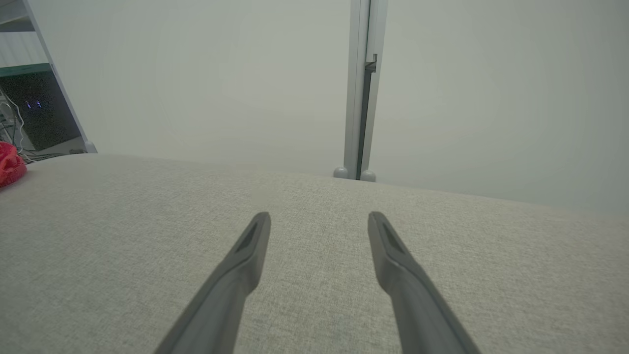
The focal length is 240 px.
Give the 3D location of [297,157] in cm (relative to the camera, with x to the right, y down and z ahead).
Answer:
(-4.9, -11.1, 68.1)

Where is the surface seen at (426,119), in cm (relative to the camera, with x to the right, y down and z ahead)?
(24.7, -17.1, 53.6)

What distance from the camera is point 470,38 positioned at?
0.44 m

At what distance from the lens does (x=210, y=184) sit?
299 mm

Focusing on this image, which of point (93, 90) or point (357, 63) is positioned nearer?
point (357, 63)

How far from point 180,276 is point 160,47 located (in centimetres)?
71.4

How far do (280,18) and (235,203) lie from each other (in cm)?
47.0

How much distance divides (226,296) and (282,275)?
0.345 ft

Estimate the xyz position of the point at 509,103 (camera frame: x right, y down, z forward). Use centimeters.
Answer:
(38.8, -18.7, 47.3)

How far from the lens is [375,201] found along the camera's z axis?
10.48 inches

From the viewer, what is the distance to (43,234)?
0.21 m

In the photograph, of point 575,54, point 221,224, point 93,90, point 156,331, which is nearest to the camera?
point 156,331

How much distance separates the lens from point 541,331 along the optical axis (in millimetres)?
133

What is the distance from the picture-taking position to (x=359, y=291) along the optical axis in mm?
157

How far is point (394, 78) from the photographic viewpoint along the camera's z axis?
51.5cm

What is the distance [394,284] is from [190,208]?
22.5cm

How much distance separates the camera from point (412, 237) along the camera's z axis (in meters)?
0.21

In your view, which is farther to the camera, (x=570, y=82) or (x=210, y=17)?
(x=210, y=17)

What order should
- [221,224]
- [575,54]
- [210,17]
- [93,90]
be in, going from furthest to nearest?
[93,90]
[210,17]
[575,54]
[221,224]

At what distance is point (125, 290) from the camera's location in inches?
6.15

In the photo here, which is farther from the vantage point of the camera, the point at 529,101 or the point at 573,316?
the point at 529,101

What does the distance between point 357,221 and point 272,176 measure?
0.15 meters

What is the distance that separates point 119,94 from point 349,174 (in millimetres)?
758
